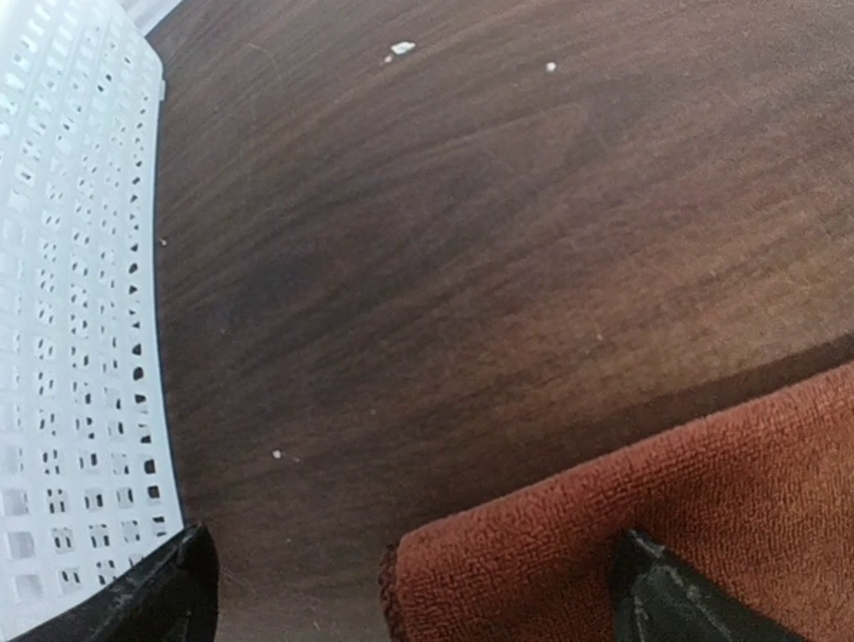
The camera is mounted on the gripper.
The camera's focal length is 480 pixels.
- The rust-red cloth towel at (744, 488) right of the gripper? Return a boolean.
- true
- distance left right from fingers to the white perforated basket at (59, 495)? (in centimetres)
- Roughly 9.4 cm left for the white perforated basket.
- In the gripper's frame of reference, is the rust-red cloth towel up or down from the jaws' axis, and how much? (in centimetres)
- Jog 2.0 cm up.
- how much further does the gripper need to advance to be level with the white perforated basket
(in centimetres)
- 0.5 cm from the fingertips.
